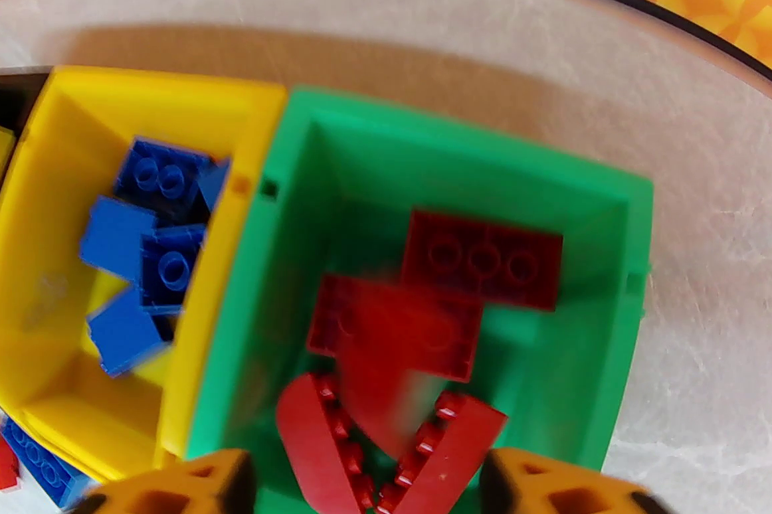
Would the blue brick at pixel (126, 334) survive a crop that discards everything to the left of the gripper?
no
Which direction, left or right, do you sweep the blue brick at pixel (126, 334) to get it closer to the gripper, as the camera sees it?
right
